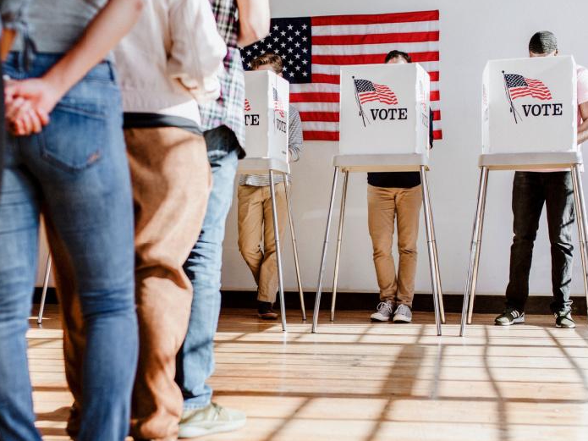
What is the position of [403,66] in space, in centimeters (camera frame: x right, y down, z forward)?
(48, -67, 375)

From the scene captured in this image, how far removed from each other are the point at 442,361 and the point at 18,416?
1988 mm

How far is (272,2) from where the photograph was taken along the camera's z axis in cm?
545

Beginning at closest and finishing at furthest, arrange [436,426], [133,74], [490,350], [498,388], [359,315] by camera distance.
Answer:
[133,74]
[436,426]
[498,388]
[490,350]
[359,315]

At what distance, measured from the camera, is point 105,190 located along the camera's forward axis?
122 centimetres

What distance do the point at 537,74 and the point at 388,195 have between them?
1.29 m

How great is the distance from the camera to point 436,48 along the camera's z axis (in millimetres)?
5254

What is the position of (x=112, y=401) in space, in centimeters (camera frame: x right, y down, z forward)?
(-28, 28, 127)

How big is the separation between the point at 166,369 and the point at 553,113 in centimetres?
247

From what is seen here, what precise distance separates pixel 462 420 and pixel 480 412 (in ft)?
0.35

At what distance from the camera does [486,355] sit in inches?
125

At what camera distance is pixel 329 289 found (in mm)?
5312

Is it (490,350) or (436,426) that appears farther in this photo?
(490,350)

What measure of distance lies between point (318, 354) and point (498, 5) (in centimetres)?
296

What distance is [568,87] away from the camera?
11.7 ft

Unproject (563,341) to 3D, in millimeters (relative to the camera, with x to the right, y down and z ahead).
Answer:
(1137, 513, 3629)

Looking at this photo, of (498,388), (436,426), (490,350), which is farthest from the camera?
(490,350)

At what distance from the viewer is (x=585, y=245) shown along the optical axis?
3706 mm

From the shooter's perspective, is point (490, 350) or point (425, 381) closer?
point (425, 381)

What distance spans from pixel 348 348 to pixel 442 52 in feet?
8.43

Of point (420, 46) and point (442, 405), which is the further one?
point (420, 46)

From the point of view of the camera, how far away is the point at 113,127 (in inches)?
49.5

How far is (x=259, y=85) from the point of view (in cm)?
380
